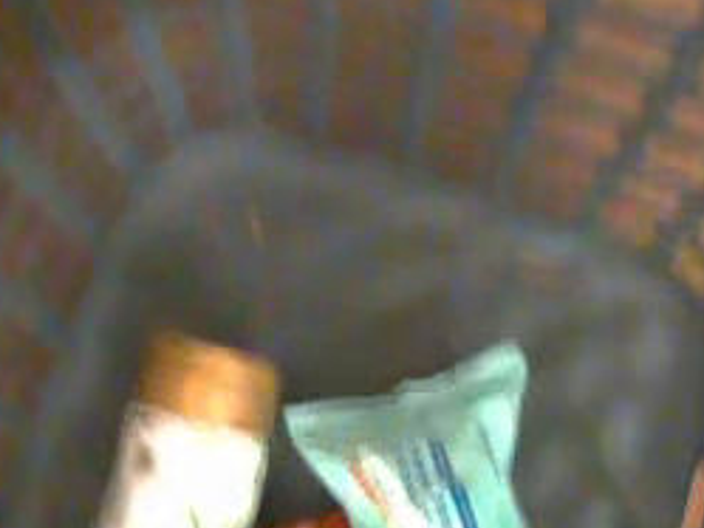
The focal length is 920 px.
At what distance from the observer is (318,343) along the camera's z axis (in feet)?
1.157

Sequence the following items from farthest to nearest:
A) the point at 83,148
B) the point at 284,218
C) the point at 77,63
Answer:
the point at 284,218
the point at 83,148
the point at 77,63

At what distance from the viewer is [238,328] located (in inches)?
13.95

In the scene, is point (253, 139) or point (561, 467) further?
point (253, 139)

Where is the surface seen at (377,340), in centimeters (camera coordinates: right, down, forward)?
(0.9, 2.9, 35.3)

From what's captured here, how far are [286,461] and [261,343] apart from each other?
0.153 ft

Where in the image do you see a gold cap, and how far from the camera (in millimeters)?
(210,382), 306 millimeters

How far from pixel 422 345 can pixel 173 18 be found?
0.149m

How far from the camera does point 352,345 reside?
1.156ft

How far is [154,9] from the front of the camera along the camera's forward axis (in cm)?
30.3

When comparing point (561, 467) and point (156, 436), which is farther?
point (561, 467)

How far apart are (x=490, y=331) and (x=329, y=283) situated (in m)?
0.064

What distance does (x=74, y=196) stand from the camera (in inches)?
12.63

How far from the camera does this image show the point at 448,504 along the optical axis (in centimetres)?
29.8

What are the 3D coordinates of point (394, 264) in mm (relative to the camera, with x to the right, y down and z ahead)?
(16, 0, 362)

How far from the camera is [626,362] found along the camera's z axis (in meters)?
0.351

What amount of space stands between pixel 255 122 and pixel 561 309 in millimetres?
140

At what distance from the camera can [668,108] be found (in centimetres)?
28.8
